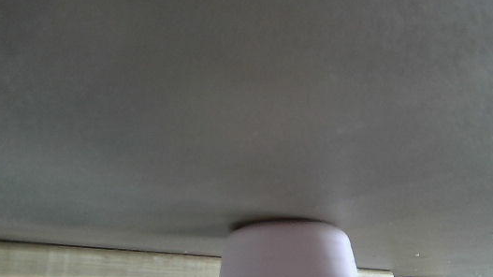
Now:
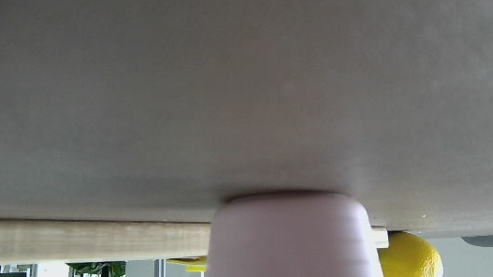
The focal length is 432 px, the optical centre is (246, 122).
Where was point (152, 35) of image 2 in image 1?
[182, 106]
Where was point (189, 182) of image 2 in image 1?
[205, 207]
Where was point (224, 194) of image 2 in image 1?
[232, 220]
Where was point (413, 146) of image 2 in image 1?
[357, 175]
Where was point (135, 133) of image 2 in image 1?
[169, 162]
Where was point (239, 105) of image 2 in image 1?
[230, 143]
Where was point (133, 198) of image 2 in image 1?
[162, 223]
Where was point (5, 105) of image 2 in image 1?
[99, 142]
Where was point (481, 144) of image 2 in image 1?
[405, 174]
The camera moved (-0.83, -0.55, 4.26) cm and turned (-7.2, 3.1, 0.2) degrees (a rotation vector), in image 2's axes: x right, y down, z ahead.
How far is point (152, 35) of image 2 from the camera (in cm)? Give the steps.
In image 1: (182, 106)
Lens distortion: small
Without the rotation = (182, 106) rotated by (7.2, -3.1, -0.2) degrees = (157, 51)
Parallax in y = 51 - 35 = 16 px
Pixels from centre = 51 - 122 = -71 px
Depth = (focal length × move down - pixels from centre × move ahead) / parallax = (432 × (-0.55) - (-71) × 4.26) / 16 = (-237.6 - (-302.46)) / 16 = 64.86 / 16 = 4.1 cm
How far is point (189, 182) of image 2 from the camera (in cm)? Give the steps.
In image 1: (205, 207)
Lens distortion: small
Without the rotation = (205, 207) rotated by (7.2, -3.1, -0.2) degrees = (182, 152)
Parallax in y = 152 - 182 = -30 px
Pixels from centre = 152 - 122 = 30 px
Depth = (focal length × move down - pixels from centre × move ahead) / parallax = (432 × (-0.55) - 30 × 4.26) / (-30) = (-237.6 - 127.8) / (-30) = -365.4 / (-30) = 12.2 cm
